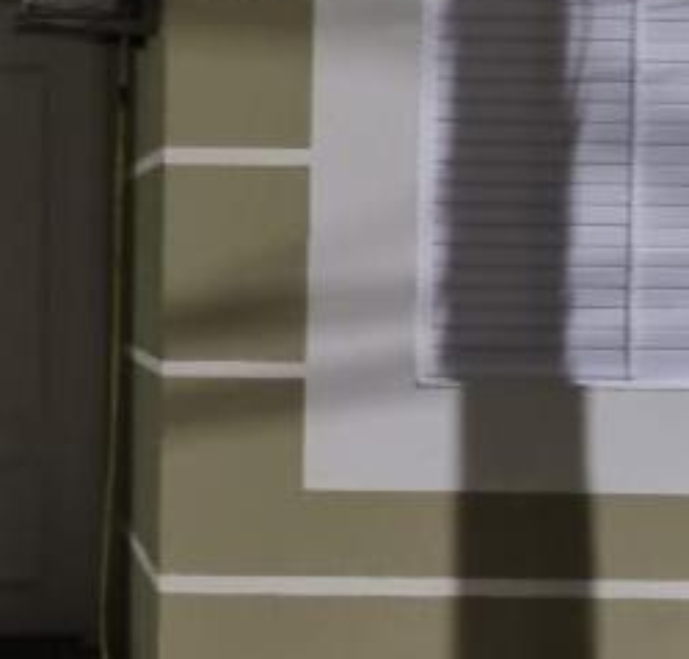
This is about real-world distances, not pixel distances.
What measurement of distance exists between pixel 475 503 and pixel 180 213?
130 cm

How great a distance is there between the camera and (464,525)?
24.7 ft

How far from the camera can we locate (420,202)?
753cm

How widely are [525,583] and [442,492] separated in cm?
39

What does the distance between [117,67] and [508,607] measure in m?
2.55

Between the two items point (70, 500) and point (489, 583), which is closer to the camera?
point (489, 583)

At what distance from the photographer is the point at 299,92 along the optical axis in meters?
7.44

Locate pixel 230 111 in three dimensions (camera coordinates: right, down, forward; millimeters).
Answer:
(-358, -683, 7428)

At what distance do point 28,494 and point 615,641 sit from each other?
253 centimetres

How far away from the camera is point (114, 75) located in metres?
8.81

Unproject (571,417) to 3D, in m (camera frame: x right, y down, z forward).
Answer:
(0.72, 0.28, 7.58)

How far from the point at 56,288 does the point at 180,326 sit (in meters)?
1.70

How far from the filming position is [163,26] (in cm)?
741

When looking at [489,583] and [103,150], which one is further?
[103,150]

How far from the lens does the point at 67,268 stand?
9.01 m

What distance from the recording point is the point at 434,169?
7587 mm

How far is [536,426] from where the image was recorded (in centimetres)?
756

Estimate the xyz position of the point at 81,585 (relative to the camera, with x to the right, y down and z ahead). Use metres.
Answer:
(-1.01, 0.98, 9.07)

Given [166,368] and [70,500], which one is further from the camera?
[70,500]

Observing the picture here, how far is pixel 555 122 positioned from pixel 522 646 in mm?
1667

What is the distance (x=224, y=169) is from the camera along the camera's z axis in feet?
24.4
